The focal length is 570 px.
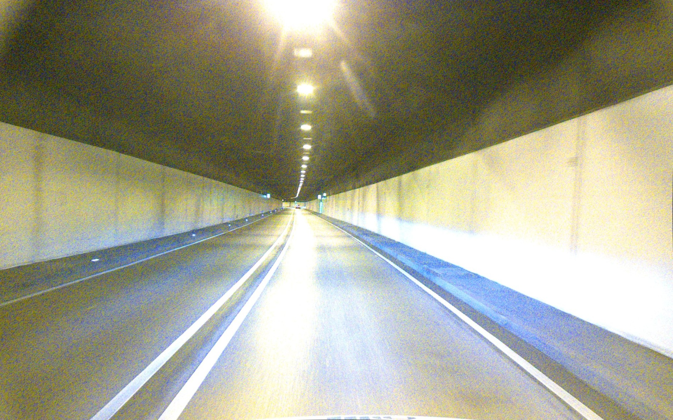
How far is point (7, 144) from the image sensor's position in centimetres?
1086

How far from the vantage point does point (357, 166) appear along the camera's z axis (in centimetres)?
4230

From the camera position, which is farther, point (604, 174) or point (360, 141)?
point (360, 141)

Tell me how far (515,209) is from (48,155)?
32.7 ft

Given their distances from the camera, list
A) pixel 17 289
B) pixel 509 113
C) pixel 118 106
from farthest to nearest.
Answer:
pixel 118 106 > pixel 509 113 > pixel 17 289

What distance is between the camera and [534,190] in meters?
9.39

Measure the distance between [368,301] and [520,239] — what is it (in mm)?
2895

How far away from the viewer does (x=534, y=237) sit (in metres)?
9.20

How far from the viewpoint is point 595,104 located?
24.0 ft

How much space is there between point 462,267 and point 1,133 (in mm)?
9929

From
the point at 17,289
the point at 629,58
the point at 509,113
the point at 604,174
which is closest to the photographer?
the point at 629,58

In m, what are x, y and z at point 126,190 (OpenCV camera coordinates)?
(-6.78, -0.47, 17.77)

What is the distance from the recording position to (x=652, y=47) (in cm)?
614

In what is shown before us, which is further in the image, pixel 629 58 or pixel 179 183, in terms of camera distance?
pixel 179 183

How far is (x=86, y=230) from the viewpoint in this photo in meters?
14.8

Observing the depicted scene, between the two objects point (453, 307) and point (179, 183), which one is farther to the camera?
point (179, 183)

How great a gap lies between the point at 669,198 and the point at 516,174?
452 centimetres

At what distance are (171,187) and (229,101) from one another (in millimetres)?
5778

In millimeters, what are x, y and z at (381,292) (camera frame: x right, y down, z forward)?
(700, 1471, 10144)

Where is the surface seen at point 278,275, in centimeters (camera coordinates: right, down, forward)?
(-141, 145, 1251)

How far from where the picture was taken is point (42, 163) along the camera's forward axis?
40.4 feet

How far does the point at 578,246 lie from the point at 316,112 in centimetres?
1525

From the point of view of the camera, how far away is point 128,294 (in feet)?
31.6
